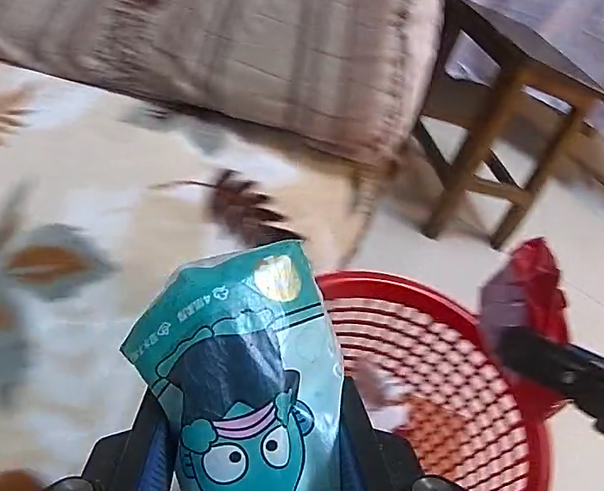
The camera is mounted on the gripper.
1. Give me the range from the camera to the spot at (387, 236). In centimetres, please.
The spot at (387, 236) sits about 110.5 centimetres away.
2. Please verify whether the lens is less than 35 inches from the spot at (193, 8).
yes
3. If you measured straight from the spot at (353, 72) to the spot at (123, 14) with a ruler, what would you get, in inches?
The distance is about 8.8 inches.
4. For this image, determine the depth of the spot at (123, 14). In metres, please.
Roughly 0.436 metres.
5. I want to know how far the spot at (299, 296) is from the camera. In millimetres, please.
That's 108 millimetres.
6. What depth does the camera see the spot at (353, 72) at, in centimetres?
40.7 centimetres or so.
